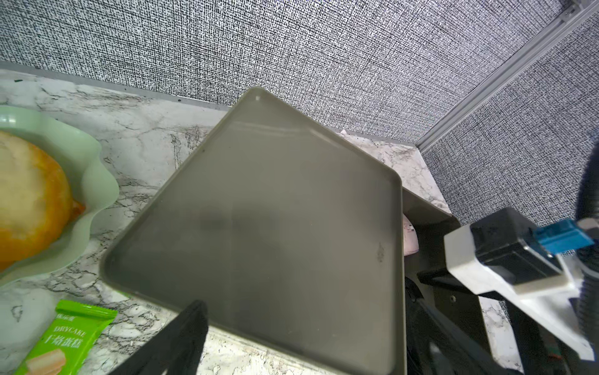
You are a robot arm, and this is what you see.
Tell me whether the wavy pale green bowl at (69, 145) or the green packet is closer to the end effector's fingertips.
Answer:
The green packet.
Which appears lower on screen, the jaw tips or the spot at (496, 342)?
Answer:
The spot at (496, 342).
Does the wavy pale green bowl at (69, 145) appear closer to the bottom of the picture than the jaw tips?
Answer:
No.
